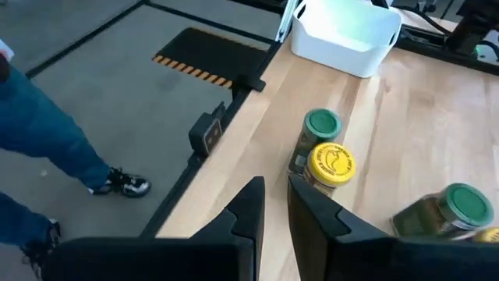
Query: Is the green lid at [323, 123] to the gripper's left or to its right? Answer in a sentence.
Result: Relative to the end effector, the green lid at [323, 123] falls on the right.
Query: Ignoring left-right and up-down, how far ahead of the fingers along the gripper's axis is the green lid at [323, 123]? Answer in a sentence.
Result: Measured along the approach axis, the fingertips are short of the green lid at [323, 123] by 19.3 cm.
